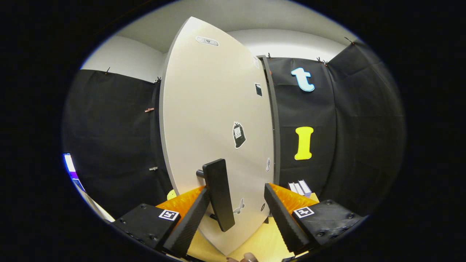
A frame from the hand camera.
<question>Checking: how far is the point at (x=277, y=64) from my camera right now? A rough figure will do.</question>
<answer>31 in or so.</answer>
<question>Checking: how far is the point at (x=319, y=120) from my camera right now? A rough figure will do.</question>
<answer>30 in or so.</answer>
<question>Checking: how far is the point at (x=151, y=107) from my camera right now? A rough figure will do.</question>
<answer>38 in or so.</answer>
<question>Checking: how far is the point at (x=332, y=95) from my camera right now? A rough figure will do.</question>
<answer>27 in or so.</answer>
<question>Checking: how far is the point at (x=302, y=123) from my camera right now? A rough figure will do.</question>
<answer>32 in or so.</answer>
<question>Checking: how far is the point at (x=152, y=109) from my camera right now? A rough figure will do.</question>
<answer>38 in or so.</answer>
